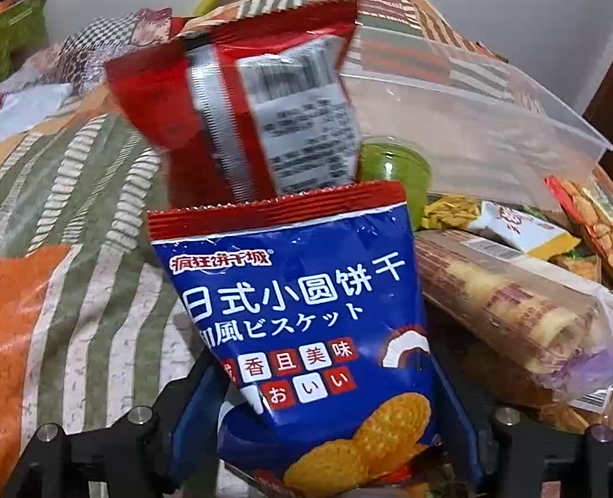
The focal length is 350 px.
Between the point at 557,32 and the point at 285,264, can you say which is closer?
the point at 285,264

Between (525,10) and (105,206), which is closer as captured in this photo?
(105,206)

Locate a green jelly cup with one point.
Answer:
(391,167)

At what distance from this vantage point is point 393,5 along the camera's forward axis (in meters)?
0.487

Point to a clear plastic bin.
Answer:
(482,120)

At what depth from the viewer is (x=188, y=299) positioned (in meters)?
0.086

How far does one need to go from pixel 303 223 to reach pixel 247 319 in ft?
0.104

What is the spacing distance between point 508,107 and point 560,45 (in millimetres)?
2098

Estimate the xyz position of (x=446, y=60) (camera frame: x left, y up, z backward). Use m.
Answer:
(-0.146, 0.202, -0.306)

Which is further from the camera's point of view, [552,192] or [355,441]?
[552,192]

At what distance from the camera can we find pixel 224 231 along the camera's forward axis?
9.4cm

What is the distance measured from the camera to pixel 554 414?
0.098 meters

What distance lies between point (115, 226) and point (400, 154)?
14.8 cm

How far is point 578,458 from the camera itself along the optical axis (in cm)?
4.9

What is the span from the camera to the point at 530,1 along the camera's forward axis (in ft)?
3.787

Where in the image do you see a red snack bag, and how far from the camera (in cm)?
[246,104], 10.1 cm

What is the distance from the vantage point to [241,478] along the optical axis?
0.101m

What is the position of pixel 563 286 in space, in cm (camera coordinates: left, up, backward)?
(-7.2, -1.0, -7.7)

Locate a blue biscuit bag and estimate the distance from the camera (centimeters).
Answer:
[302,324], 8.7 centimeters

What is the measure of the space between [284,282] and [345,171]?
5.0cm

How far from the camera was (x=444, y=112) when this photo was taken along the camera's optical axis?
0.599 feet
